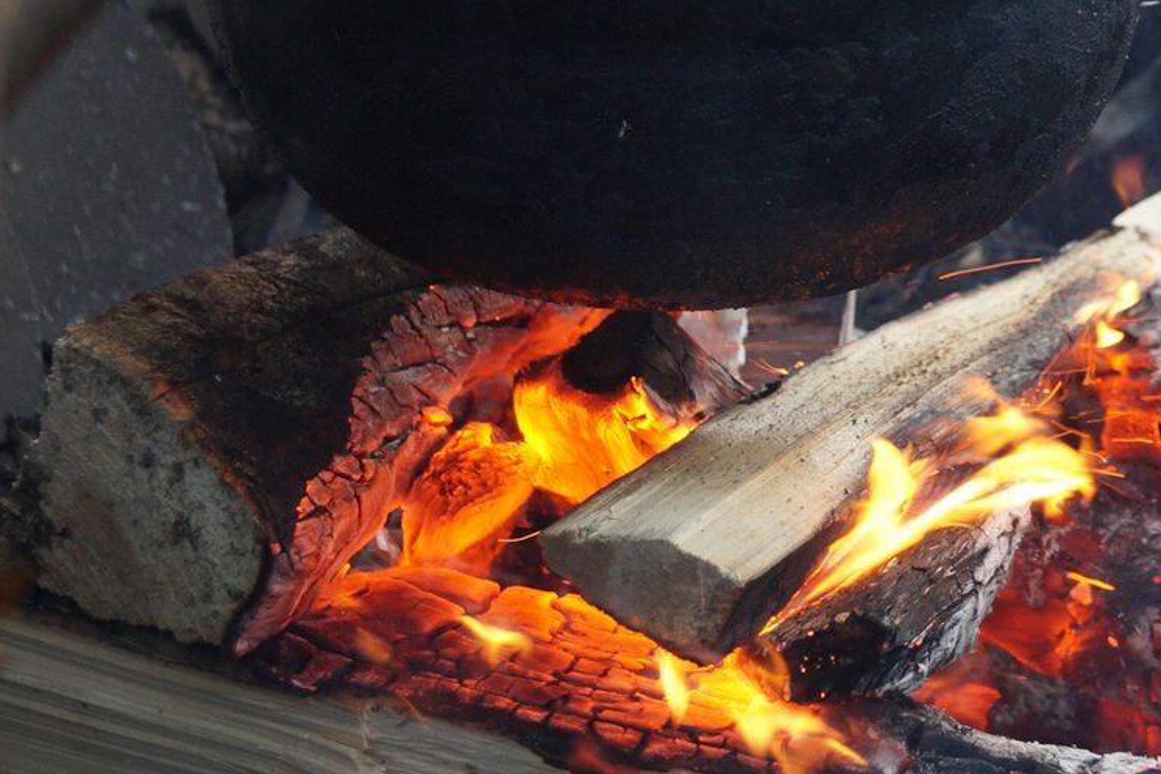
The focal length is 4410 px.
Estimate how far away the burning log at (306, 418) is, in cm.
148.1
